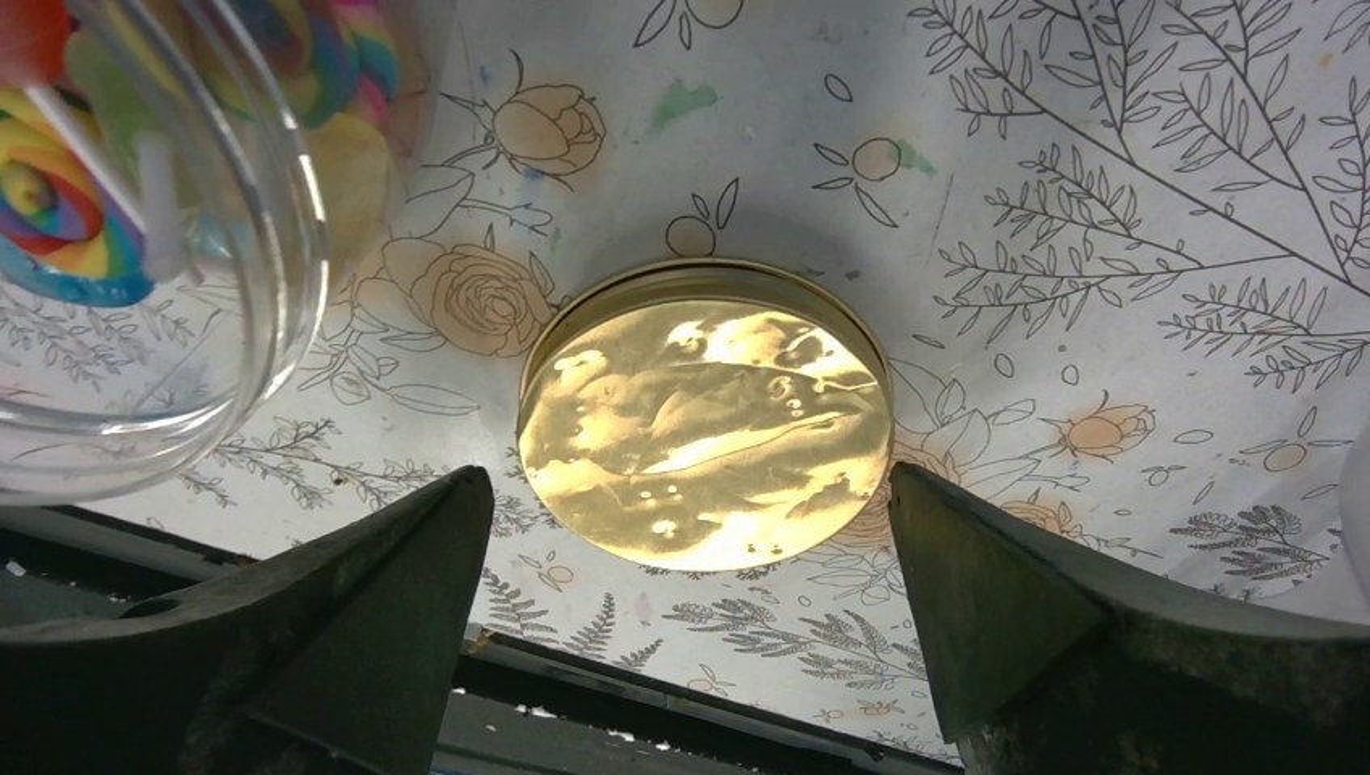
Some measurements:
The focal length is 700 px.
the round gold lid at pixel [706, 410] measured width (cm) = 7.2
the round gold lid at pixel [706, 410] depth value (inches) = 5.3
